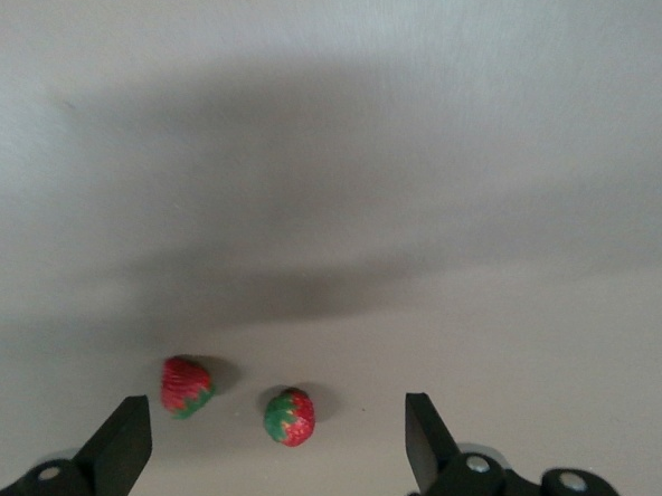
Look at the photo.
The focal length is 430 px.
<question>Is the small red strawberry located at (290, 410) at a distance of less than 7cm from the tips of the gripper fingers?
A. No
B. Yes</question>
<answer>A.</answer>
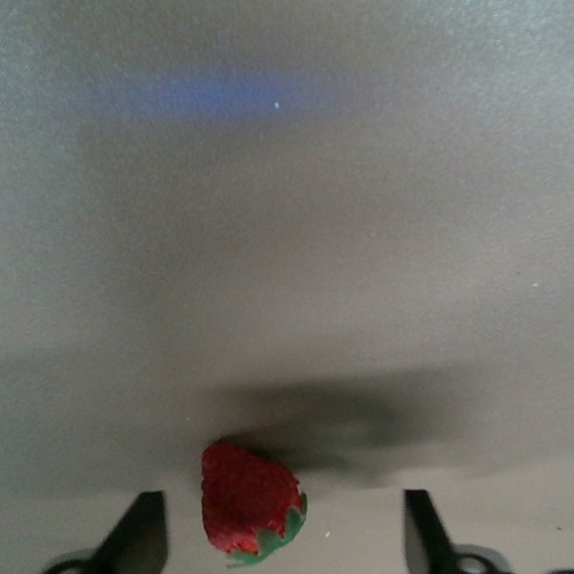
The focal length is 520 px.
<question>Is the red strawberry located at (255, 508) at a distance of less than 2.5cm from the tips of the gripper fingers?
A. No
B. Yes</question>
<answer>B.</answer>
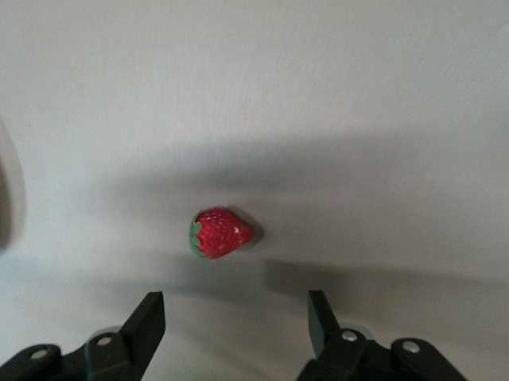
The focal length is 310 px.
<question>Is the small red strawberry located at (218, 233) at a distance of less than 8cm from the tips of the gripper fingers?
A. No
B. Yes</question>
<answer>B.</answer>
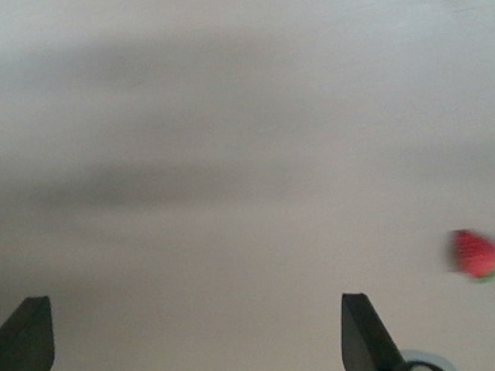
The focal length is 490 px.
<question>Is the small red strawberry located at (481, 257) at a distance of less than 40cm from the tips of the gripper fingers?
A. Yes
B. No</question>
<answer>A.</answer>
